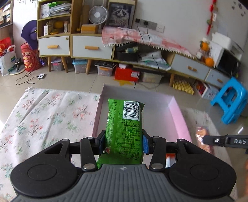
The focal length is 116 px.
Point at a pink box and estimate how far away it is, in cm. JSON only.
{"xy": [177, 118], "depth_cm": 33.1}
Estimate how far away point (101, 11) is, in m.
0.796
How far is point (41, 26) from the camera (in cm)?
71.6
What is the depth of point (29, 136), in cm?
24.7
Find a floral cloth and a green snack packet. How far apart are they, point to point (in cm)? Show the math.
Floral cloth: pixel (46, 118), depth: about 30.9 cm
Green snack packet: pixel (125, 124), depth: about 13.0 cm
Offset in the image plane: about 24.7 cm
Depth offset = 30.9 - 13.0 = 17.9 cm
Distance = sqrt(offset in the image plane^2 + depth offset^2) = sqrt(24.7^2 + 17.9^2) = 30.5 cm
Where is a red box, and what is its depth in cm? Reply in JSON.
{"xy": [127, 75], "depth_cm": 103.4}
